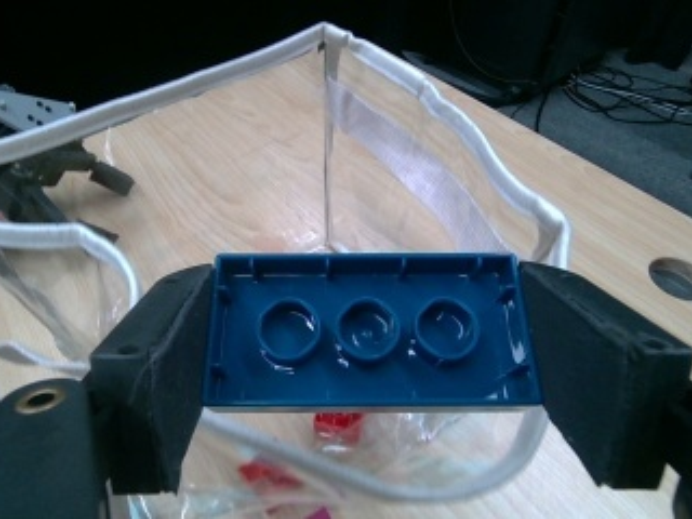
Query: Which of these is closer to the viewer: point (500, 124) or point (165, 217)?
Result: point (165, 217)
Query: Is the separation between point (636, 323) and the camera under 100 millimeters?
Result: yes
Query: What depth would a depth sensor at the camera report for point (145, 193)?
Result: 492 millimeters
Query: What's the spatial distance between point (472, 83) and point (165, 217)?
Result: 1688 millimeters
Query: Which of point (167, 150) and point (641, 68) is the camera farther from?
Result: point (641, 68)
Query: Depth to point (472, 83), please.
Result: 1870 millimeters
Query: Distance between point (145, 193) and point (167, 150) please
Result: 77 millimeters
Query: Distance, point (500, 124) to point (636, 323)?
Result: 557 millimeters
